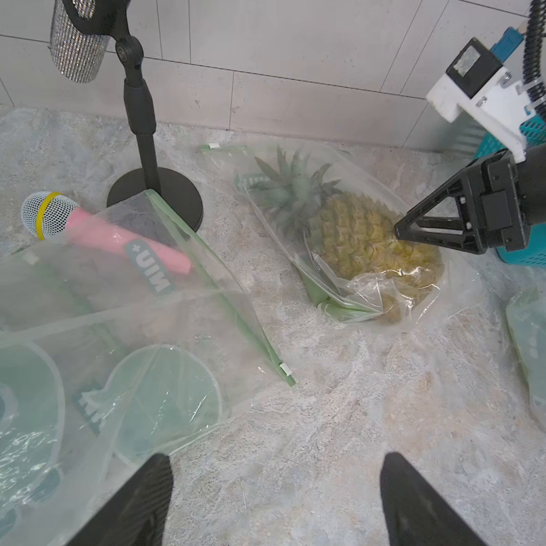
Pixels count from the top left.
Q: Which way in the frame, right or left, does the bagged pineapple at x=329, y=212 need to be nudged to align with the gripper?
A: left
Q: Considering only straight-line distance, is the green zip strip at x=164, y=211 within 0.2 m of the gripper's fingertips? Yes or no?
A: no
